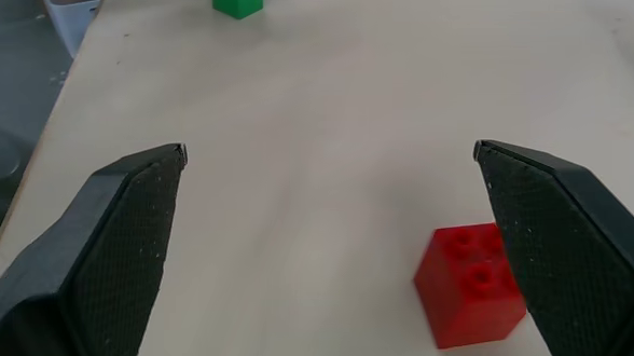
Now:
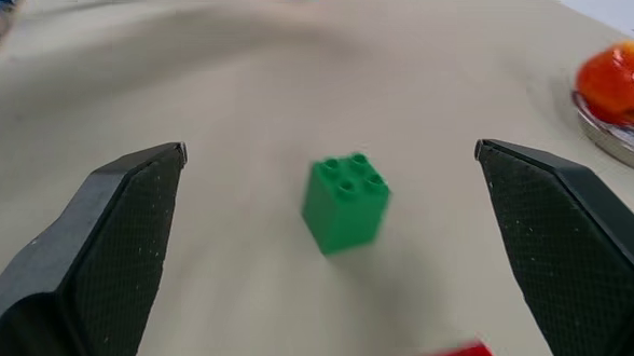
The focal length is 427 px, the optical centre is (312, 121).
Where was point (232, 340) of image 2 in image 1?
[292, 209]
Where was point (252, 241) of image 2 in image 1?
[316, 138]
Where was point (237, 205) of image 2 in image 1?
[306, 110]
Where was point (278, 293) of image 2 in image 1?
[335, 181]
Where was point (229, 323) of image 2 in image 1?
[291, 196]
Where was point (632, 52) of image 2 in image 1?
out of view
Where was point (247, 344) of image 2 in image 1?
[304, 213]
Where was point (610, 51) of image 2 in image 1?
out of view
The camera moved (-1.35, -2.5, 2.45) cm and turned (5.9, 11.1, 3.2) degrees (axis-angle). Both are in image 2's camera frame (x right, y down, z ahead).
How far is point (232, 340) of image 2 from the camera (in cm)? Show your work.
In image 1: (292, 209)
Lens distortion: small
Without the rotation = (292, 209) rotated by (-5.9, -11.1, -3.2) degrees = (212, 263)
Parallax in y = 263 - 340 = -77 px
Pixels from centre = 263 - 121 = 142 px
Depth = (focal length * move down - pixels from centre * move ahead) / parallax = (427 * (-2.5) - 142 * 2.45) / (-77) = (-1067.5 - 347.9) / (-77) = -1415.4 / (-77) = 18.4 cm
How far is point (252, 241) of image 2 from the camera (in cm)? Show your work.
In image 1: (316, 138)
Lens distortion: small
Without the rotation = (316, 138) rotated by (-5.9, -11.1, -3.2) degrees = (234, 185)
Parallax in y = 185 - 241 = -56 px
Pixels from centre = 185 - 121 = 64 px
Depth = (focal length * move down - pixels from centre * move ahead) / parallax = (427 * (-2.5) - 64 * 2.45) / (-56) = (-1067.5 - 156.8) / (-56) = -1224.3 / (-56) = 21.9 cm
